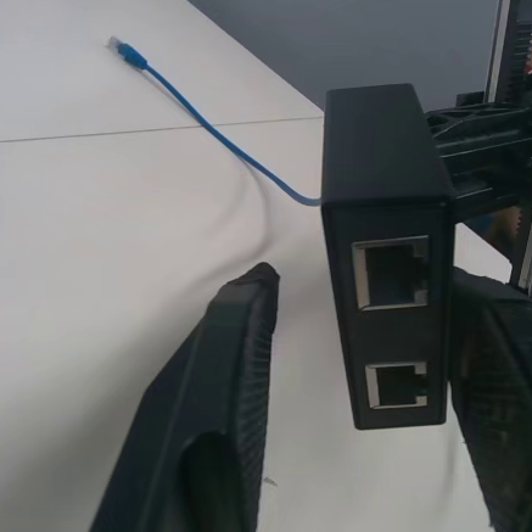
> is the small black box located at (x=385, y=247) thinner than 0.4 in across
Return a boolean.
false
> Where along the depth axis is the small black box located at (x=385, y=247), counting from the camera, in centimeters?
8.0
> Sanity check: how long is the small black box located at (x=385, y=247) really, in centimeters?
7.7
